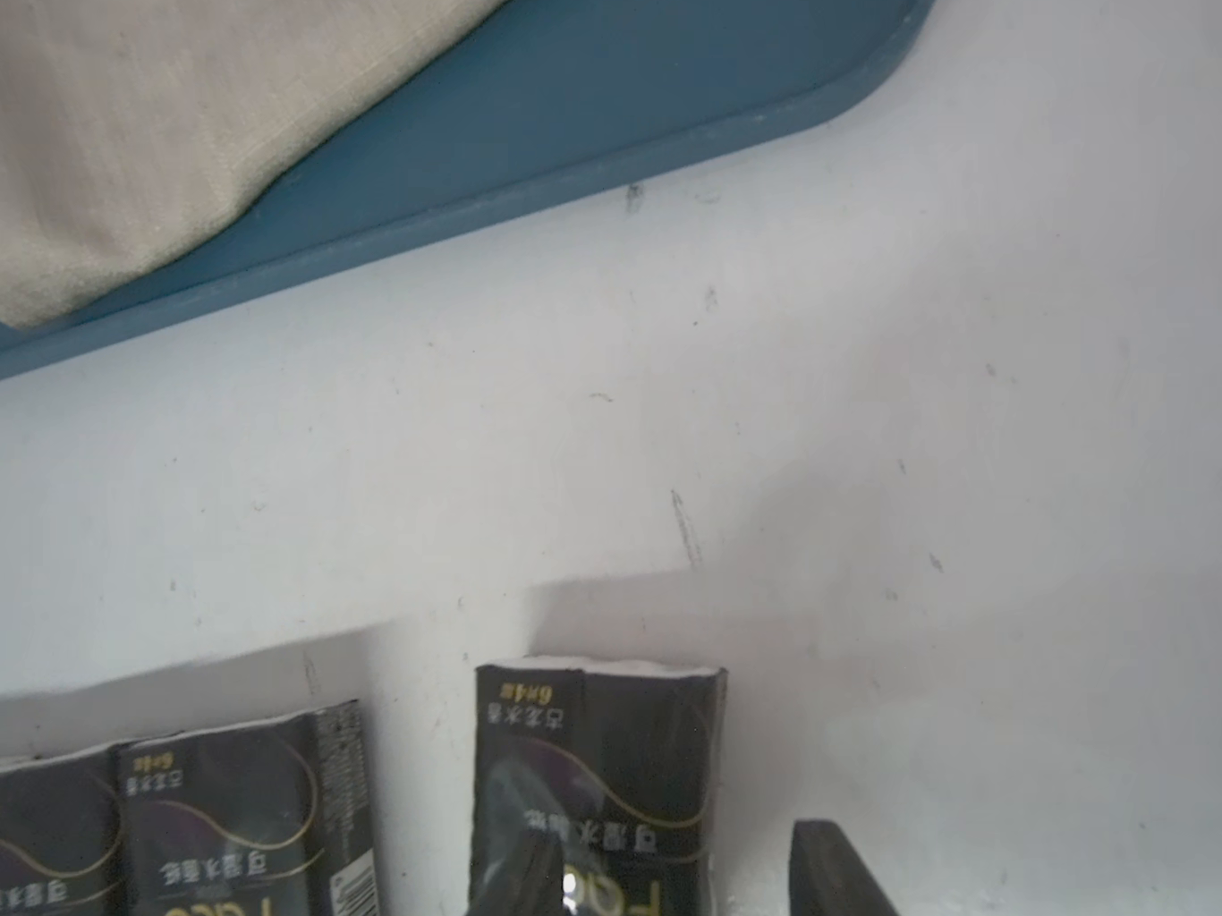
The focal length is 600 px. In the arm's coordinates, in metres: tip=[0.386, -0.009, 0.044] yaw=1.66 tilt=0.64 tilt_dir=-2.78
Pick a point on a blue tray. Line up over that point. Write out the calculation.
Blue tray: at (657, 57)
Spot straight below the gripper: (654, 827)
Gap right in the picture ≈ -0.002 m
Gap up in the picture ≈ 0.151 m
Picture right, in the arm's axes = (cos(yaw), sin(yaw)) = (cos(1.66), sin(1.66)) = (-0.089, 0.996)
Picture up, in the arm's axes = (-sin(yaw), cos(yaw)) = (-0.996, -0.089)
Move = gap right * picture right + gap up * picture up = -0.002 * (-0.089, 0.996) + 0.151 * (-0.996, -0.089) = (-0.150, -0.015) m
New position = tip + move = (0.386, -0.009) + (-0.150, -0.015) = (0.236, -0.024) m
Distance to move = sqrt((-0.150)^2 + (-0.015)^2) = 0.151 m
Already lined up (within 0.02 m)? 0.151 >= 0.02, so no
